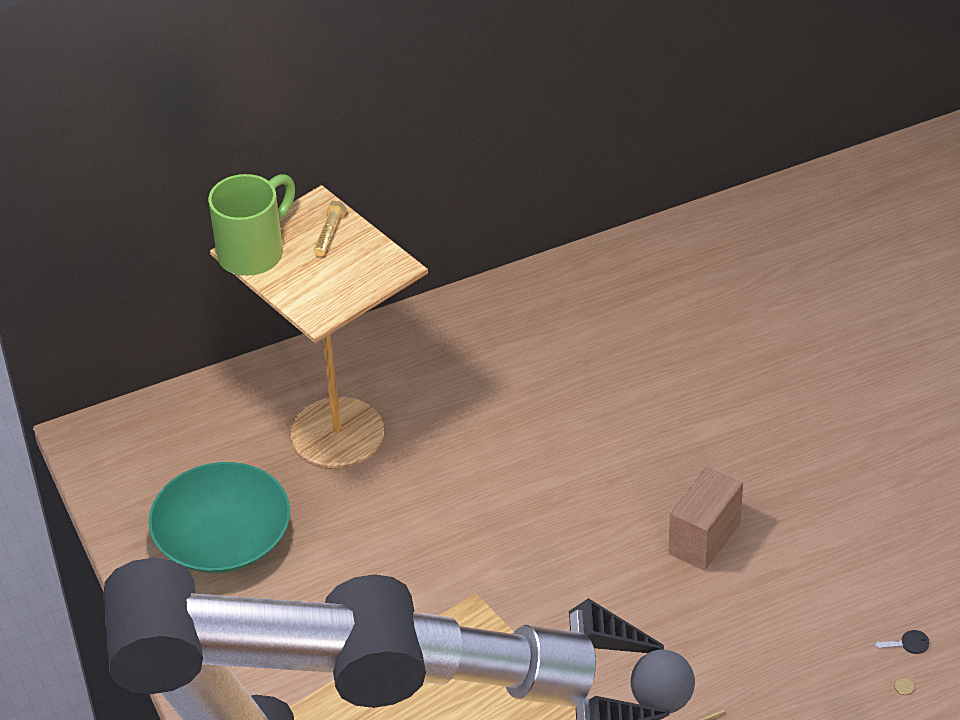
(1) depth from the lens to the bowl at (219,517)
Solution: About 8.5 ft
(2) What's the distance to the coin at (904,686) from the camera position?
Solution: About 7.9 ft
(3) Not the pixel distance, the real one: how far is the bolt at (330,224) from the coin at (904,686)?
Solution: About 2.4 ft
